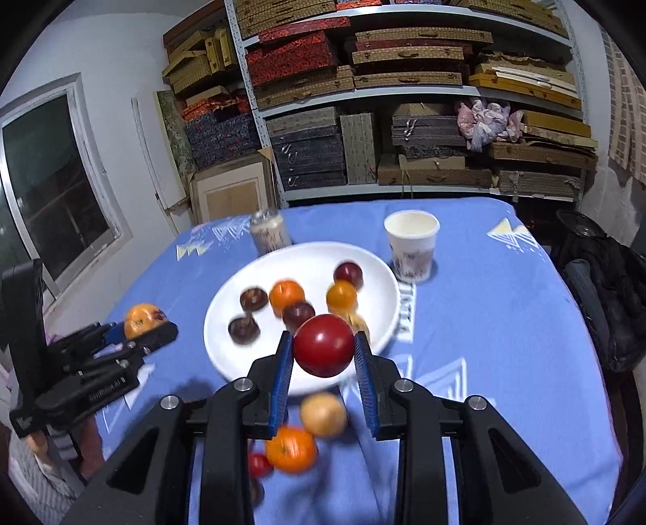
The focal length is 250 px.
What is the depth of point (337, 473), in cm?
16.6
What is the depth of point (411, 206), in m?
0.506
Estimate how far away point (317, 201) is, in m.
1.446
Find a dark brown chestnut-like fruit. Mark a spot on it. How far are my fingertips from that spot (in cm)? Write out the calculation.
Where the fingertips would meet: at (327, 344), depth ≈ 12.9 cm
Dark brown chestnut-like fruit: at (294, 314), depth ≈ 27.9 cm
Ahead = object depth − fingertip depth = 27.9 − 12.9 = 15.0 cm
Right of the fingertips ≈ -3.5 cm
Down from the fingertips ≈ 0.8 cm
Distance = √(ahead² + right² + down²) = √(15.0² + (-3.5)² + 0.8²) = 15.4 cm
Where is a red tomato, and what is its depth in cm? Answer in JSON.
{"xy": [324, 341], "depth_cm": 11.2}
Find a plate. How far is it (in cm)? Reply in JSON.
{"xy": [310, 263], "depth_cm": 39.5}
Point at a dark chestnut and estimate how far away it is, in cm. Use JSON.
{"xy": [243, 328], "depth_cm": 28.9}
